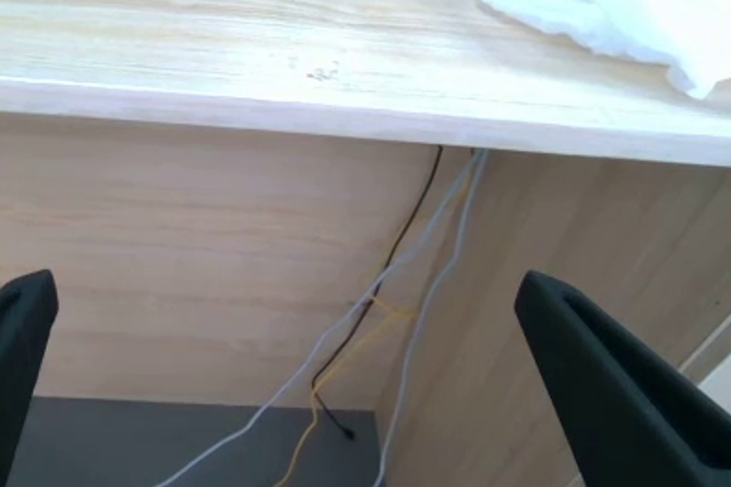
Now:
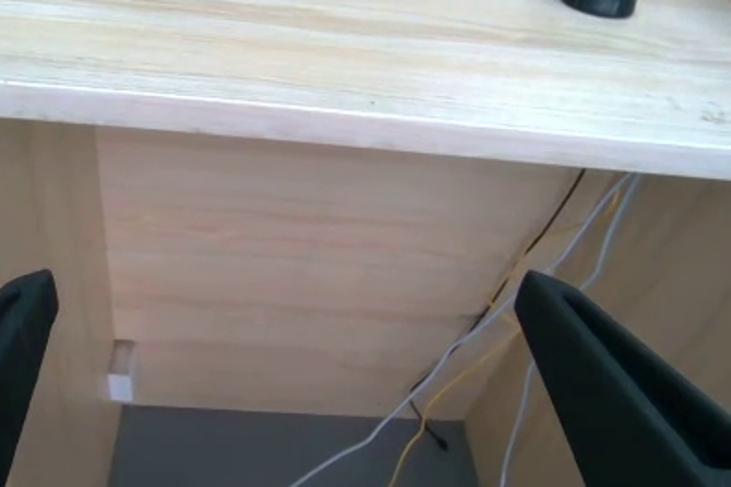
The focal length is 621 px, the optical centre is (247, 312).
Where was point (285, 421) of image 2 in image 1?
[191, 411]
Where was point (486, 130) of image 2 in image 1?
[35, 81]
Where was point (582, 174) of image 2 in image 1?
[439, 155]
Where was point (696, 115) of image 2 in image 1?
[288, 68]
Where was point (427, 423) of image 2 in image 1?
[328, 412]
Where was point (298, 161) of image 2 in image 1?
[154, 147]
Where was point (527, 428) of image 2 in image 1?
[413, 416]
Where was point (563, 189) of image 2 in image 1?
[426, 171]
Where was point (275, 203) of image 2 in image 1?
[141, 190]
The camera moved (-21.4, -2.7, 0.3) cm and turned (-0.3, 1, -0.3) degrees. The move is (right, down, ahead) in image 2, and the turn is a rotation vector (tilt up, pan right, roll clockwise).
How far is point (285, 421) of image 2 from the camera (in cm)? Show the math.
Match in image 1: (191, 411)
Lens distortion: small
Corrected for the turn = (191, 411) rotated by (0.3, -1, 0.3) degrees = (180, 408)
Shift in x = 180 − 285 = -105 px
Pixels from centre = 180 − 247 = -67 px
Depth = (focal length × move right − pixels from centre × move ahead) / shift = (621 × (-21.4) − (-67) × 0.3) / (-105) = (-13289.4 − (-20.1)) / (-105) = -13269.3 / (-105) = 126.4 cm
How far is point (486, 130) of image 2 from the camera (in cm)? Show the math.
Match in image 1: (35, 81)
Lens distortion: small
Corrected for the turn = (35, 81) rotated by (0.3, -1, 0.3) degrees = (24, 75)
Shift in x = 24 − 486 = -462 px
Pixels from centre = 24 − 247 = -223 px
Depth = (focal length × move right − pixels from centre × move ahead) / shift = (621 × (-21.4) − (-223) × 0.3) / (-462) = (-13289.4 − (-66.9)) / (-462) = -13222.5 / (-462) = 28.6 cm
